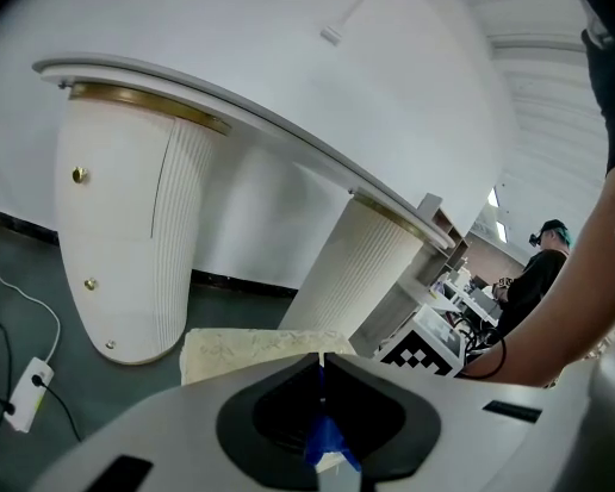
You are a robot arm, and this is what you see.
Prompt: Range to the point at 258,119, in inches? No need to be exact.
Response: Estimated at 9 in.

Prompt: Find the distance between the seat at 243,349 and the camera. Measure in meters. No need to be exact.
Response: Roughly 0.25 m from the viewpoint.

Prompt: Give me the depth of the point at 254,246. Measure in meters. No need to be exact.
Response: It's roughly 0.87 m from the lens.

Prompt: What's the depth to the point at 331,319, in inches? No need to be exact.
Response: 22 in from the camera.

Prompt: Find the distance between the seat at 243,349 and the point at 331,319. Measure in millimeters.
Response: roughly 369 mm

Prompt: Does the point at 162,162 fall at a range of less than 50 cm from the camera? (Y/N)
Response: Y

